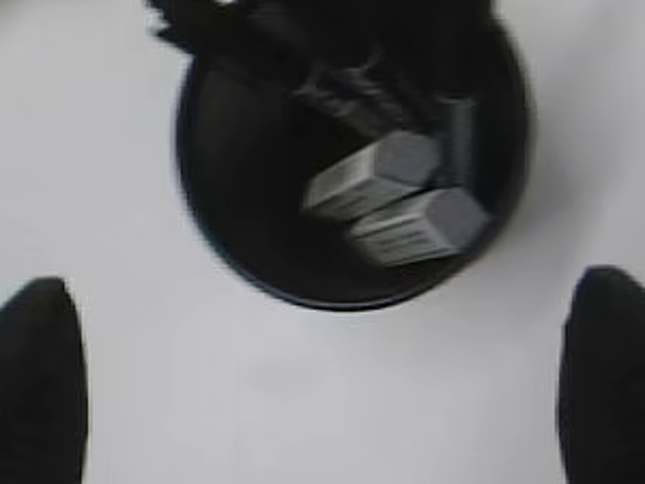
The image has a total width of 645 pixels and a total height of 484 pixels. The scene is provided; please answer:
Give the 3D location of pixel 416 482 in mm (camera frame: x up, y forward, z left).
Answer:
(-70, 319, -28)

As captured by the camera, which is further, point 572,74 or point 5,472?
point 572,74

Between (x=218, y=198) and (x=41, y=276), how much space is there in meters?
0.121

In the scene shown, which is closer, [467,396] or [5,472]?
[5,472]

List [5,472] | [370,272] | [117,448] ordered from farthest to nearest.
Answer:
1. [117,448]
2. [370,272]
3. [5,472]

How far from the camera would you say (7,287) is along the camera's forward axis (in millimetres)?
352

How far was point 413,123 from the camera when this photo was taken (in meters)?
0.258

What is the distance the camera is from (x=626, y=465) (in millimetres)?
102

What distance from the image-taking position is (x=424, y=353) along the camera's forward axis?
0.318 metres

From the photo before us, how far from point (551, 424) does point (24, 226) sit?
0.581 ft

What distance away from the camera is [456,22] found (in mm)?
229

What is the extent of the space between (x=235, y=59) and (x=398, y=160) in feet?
0.155

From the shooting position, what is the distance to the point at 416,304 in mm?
319

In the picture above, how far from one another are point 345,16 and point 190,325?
0.133 meters

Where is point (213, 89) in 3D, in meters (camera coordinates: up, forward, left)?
(0.036, 0.249, 0.026)

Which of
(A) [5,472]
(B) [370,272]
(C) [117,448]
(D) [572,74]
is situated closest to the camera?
(A) [5,472]

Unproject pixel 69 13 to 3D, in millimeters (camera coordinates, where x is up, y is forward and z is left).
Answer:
(75, 344, 83)

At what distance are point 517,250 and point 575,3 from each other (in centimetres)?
7.5

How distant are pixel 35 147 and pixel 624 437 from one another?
27.8 cm

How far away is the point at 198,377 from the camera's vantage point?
1.091ft

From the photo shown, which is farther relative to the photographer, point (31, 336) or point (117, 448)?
point (117, 448)

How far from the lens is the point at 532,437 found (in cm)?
31.2

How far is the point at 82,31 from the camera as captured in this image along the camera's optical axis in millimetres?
342
